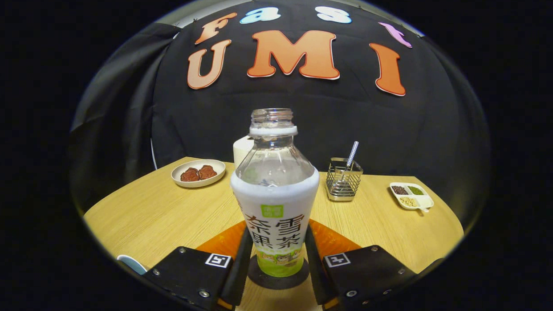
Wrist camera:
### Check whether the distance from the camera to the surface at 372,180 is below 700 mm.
Yes

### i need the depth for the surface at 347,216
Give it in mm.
281 mm

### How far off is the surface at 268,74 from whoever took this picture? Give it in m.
0.468 m

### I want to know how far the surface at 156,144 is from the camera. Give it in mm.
766 mm

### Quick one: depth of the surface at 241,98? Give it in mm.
530 mm

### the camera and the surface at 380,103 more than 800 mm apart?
No

